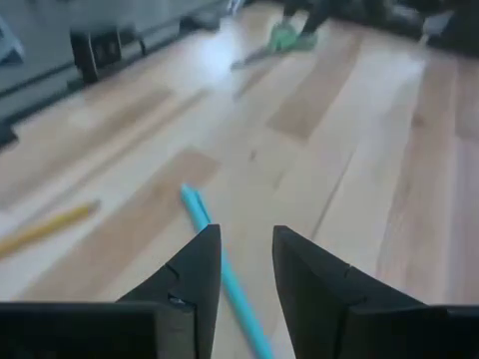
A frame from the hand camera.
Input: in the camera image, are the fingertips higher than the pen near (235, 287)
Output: Yes.
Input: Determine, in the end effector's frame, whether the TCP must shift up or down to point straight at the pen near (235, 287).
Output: Down.
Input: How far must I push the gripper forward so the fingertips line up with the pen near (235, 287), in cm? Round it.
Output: Roughly 7 centimeters.
